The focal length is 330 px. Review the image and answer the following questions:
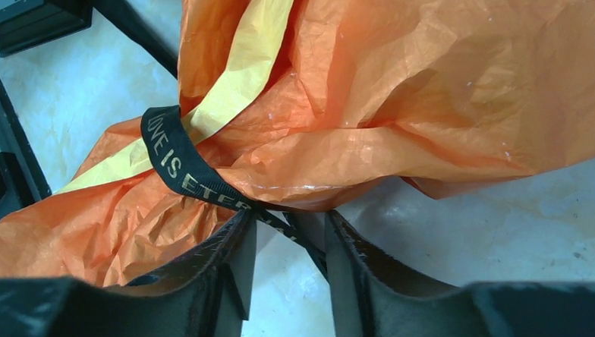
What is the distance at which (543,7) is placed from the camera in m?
0.08

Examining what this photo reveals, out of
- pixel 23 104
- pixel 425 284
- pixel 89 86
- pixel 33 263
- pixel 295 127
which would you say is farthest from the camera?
pixel 23 104

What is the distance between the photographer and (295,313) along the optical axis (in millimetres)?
187

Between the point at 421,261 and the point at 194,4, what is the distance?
0.548ft

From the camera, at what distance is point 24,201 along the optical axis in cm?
31.2

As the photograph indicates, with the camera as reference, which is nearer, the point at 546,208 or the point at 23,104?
the point at 546,208

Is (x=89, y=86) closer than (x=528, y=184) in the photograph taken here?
No

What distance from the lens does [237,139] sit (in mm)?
150

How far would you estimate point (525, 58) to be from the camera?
0.256 feet

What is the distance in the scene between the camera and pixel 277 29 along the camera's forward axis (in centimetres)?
13.2

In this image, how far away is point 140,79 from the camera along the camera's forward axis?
0.27 m

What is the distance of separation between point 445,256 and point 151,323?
0.479ft

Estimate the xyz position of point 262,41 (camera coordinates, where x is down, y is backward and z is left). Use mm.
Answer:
(-55, -143, 15)

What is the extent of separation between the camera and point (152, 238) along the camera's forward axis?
15.8cm

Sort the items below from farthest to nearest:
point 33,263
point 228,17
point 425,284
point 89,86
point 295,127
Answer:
1. point 89,86
2. point 33,263
3. point 228,17
4. point 295,127
5. point 425,284

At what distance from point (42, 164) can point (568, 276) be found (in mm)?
404

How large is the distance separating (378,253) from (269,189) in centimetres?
4.5

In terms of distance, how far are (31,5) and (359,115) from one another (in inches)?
13.05

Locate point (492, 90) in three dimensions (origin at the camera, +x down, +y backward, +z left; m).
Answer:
(-0.019, -0.082, -0.049)

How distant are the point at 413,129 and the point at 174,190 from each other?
0.344 ft

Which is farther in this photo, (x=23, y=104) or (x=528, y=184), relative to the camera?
(x=23, y=104)

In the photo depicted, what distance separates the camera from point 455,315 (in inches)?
1.39

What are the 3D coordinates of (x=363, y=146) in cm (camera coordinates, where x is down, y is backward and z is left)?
(-0.6, -9.6, -1.9)
